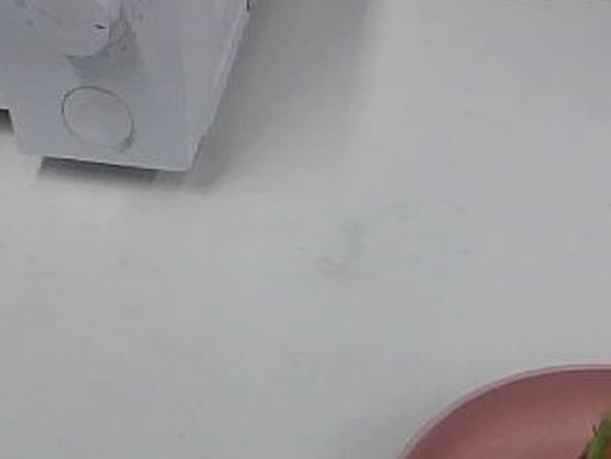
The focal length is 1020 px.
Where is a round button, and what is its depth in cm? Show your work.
Location: (97, 116)
Opposite edges: (65, 99), (133, 133)
Size in the image = √((133 − 65)² + (133 − 99)²) = 76 px
Actual size ≈ 3.6 cm
Depth = focal length × actual size / size in the image = 1020 × 3.6 / 76 = 48.3 cm
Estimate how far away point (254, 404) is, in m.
0.447
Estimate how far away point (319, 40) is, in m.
0.638
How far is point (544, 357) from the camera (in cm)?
46.7
